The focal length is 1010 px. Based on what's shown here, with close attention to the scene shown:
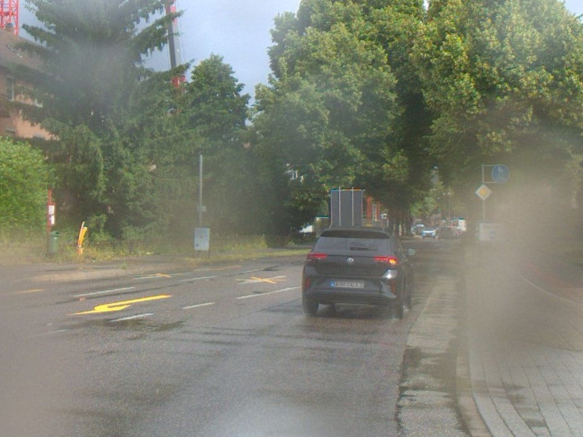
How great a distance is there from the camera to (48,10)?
46.5 m

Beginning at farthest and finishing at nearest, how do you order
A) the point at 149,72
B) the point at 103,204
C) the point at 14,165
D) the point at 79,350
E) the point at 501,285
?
the point at 149,72 → the point at 103,204 → the point at 14,165 → the point at 501,285 → the point at 79,350

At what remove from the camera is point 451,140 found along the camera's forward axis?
36902 millimetres

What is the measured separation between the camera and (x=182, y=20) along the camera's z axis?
161 ft

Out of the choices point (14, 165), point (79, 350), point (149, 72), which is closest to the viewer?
point (79, 350)

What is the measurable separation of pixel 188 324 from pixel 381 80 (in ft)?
143

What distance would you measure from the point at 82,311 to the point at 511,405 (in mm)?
9905

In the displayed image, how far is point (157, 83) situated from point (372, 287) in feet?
112

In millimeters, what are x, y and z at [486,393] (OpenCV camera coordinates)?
(1881, 1622, 10102)

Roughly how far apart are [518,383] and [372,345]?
6.36m

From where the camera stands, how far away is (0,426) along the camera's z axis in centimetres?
744

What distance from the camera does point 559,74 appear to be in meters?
34.3

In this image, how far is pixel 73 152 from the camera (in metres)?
46.9

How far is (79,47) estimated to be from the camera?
48119 millimetres

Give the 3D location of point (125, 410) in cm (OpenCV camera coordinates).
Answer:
(-137, 151, 832)

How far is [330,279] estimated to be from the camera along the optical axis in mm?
17196

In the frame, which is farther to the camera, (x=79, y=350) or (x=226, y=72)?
(x=226, y=72)

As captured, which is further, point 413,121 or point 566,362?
point 413,121

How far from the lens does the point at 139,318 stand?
648 inches

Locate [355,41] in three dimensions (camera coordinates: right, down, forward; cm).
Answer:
(370, -991, 5983)

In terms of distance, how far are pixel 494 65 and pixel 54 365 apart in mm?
26118

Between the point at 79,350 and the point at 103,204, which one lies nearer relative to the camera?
the point at 79,350

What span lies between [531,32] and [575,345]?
21.8m
